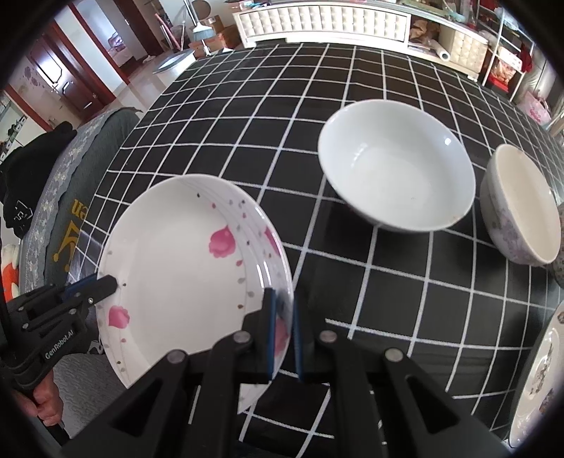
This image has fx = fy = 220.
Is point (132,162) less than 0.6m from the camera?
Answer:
yes
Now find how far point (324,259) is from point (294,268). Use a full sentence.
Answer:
A straight line from point (294,268) to point (324,259) would be 24mm long.
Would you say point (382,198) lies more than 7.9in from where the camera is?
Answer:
no
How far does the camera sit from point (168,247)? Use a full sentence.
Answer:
The camera sees point (168,247) at a depth of 169mm.
